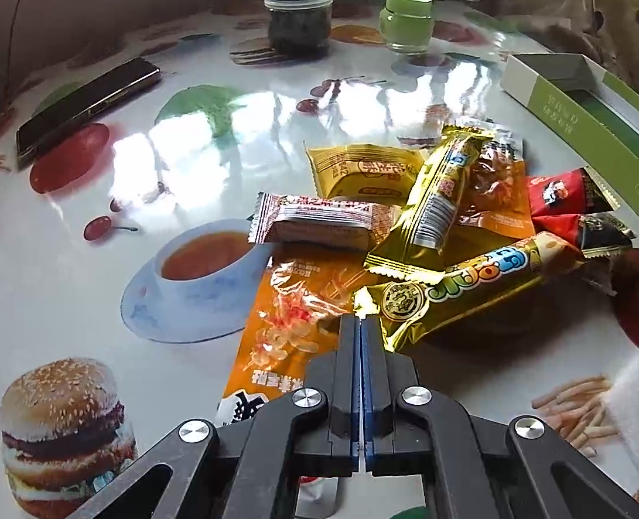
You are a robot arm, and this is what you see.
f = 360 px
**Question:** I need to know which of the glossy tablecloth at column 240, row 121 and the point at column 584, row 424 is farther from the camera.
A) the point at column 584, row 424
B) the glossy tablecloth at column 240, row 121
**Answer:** B

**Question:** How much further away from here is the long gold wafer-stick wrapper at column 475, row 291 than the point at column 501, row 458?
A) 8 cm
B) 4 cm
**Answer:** A

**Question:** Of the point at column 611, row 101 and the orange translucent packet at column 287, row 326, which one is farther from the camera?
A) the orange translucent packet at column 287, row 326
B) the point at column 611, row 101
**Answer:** B

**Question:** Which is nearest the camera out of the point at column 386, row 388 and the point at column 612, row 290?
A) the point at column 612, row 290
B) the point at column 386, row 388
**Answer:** B

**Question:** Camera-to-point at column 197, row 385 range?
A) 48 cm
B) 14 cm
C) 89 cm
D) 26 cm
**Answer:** B

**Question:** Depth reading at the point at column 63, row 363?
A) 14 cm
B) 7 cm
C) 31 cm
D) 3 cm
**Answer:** A

